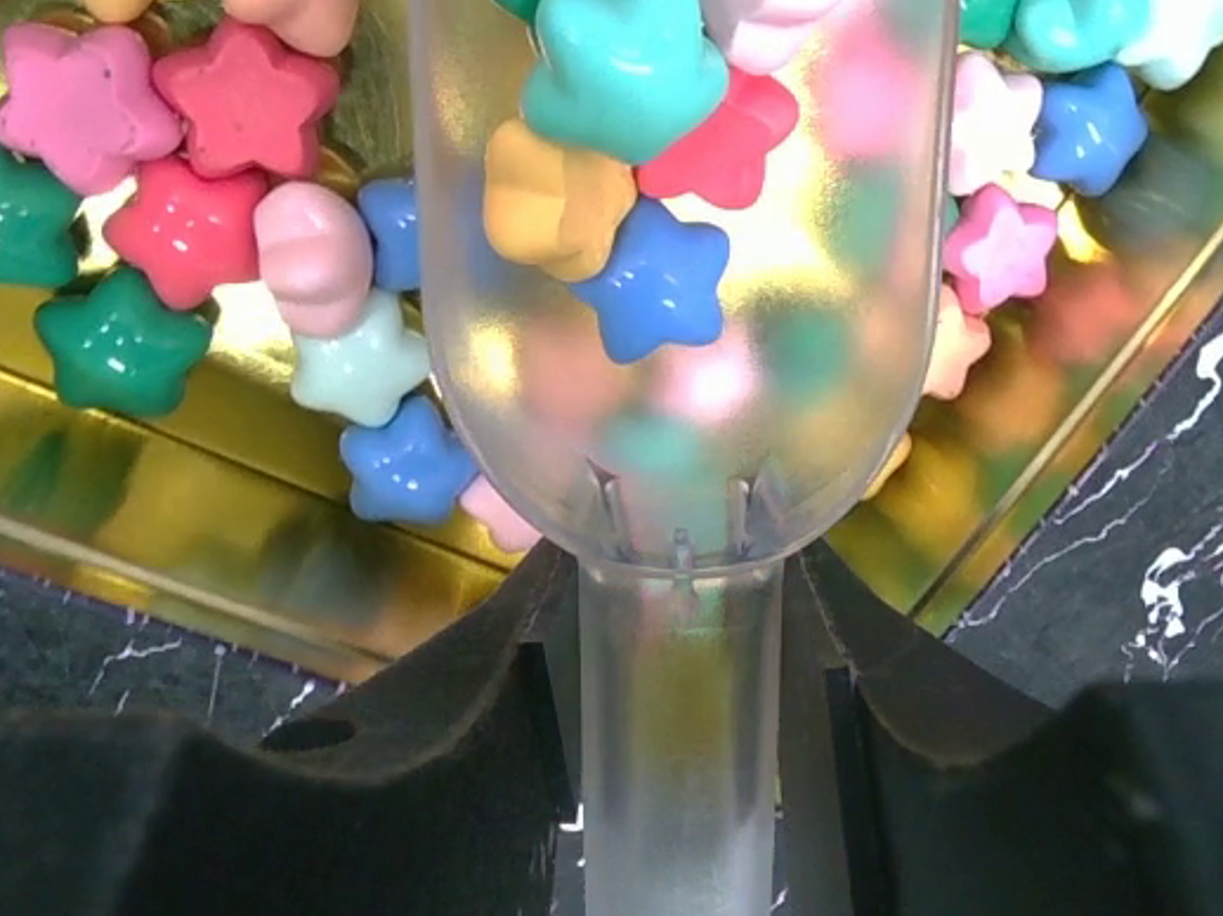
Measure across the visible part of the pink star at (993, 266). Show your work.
Actual span ≈ 2.2 cm
Opposite edges: (973, 314), (1021, 204)
Span in pixels = sqrt((1021 - 973)^2 + (314 - 204)^2) = 120 px
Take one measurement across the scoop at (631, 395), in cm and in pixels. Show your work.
Actual span ≈ 5.6 cm
Opposite edges: (442, 395), (917, 395)
Span in pixels = 917 - 442 = 475 px
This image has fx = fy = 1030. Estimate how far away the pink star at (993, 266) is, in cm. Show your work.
Depth = focal length * actual span / span in pixels = 1030 * 2.2 / 120 = 18.9 cm
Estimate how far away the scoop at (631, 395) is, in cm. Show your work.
Depth = focal length * actual span / span in pixels = 1030 * 5.6 / 475 = 12.1 cm
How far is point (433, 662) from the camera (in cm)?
9.2
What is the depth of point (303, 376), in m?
0.166
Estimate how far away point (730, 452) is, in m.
0.115
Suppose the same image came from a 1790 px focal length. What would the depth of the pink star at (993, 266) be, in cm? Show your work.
Depth = focal length * actual span / span in pixels = 1790 * 2.2 / 120 = 32.8 cm
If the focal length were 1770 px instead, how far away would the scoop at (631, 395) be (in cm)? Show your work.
Depth = focal length * actual span / span in pixels = 1770 * 5.6 / 475 = 20.9 cm
